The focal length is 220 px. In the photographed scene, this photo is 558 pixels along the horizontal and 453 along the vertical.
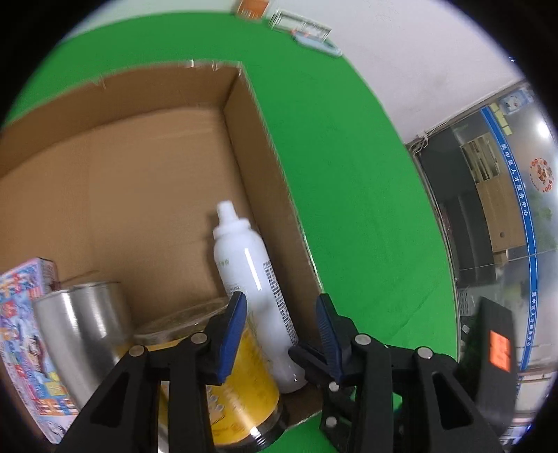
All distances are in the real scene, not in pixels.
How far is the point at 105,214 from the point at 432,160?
8.005 ft

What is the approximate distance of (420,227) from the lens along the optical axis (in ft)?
1.322

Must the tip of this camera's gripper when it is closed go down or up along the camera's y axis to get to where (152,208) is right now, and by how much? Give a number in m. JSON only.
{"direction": "up", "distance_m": 0.066}

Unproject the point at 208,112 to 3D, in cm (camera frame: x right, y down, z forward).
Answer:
(-9.1, -16.2, 22.7)

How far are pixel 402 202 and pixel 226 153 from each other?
35.7 centimetres

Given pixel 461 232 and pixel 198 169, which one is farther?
pixel 461 232

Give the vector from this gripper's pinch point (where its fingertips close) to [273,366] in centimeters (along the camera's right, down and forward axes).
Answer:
(-0.6, 7.0, 2.6)

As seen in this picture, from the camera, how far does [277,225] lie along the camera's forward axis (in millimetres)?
194

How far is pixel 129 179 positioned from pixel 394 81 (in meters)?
1.313

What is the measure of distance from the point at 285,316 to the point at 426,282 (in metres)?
0.372

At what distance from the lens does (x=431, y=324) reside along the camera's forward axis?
1.186 ft

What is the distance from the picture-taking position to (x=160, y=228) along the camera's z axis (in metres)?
0.185

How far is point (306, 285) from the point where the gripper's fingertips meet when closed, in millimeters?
46

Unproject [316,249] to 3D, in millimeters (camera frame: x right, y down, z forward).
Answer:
(46, 13, 272)

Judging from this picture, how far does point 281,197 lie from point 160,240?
122 millimetres

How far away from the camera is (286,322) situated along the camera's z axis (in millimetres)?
168

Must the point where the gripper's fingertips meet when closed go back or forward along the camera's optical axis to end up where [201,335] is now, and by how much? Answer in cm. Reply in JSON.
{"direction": "back", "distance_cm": 5.3}

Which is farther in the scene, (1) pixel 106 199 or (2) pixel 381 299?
(2) pixel 381 299

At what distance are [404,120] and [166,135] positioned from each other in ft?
5.790

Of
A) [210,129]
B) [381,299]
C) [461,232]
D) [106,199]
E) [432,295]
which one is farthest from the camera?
[461,232]

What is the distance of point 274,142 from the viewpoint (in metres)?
0.279

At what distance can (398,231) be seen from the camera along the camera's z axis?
1.186ft

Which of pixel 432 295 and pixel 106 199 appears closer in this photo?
pixel 106 199

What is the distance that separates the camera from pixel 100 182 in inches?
6.27

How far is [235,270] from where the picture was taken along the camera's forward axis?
0.165 metres

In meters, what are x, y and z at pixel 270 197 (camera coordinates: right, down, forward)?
(-0.009, -0.039, 0.195)

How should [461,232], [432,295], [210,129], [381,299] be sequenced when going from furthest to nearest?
1. [461,232]
2. [432,295]
3. [381,299]
4. [210,129]
